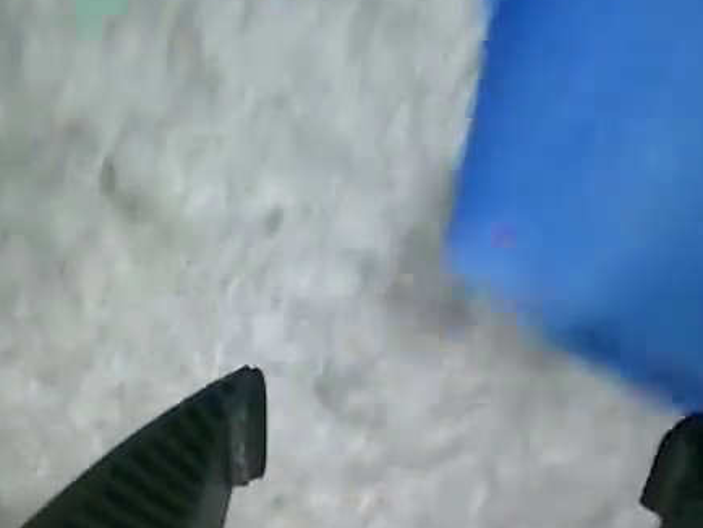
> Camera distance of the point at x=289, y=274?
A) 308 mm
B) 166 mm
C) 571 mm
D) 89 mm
B)
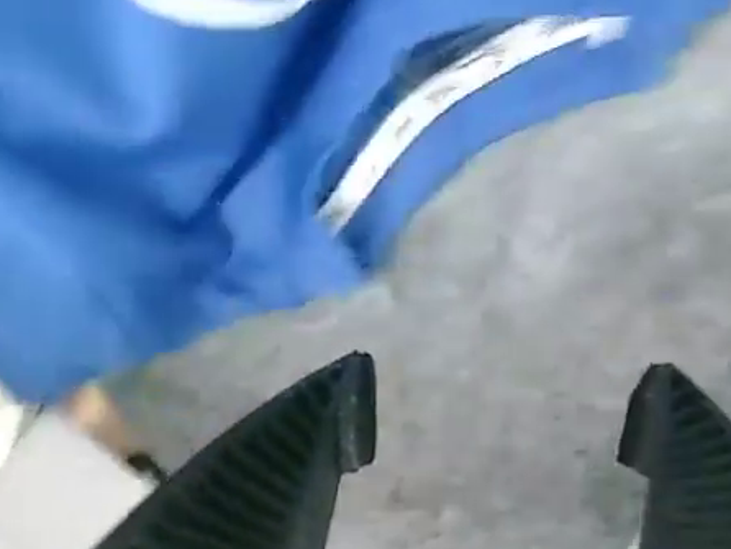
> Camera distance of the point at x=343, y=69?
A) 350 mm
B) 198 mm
B)
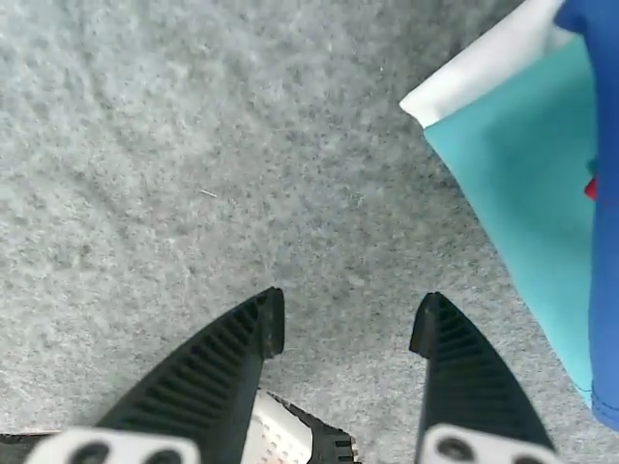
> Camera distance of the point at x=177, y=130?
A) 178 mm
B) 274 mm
A)
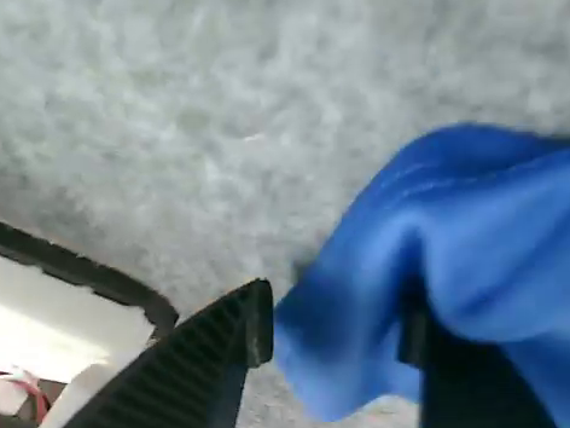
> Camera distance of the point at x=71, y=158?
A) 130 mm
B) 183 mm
A)
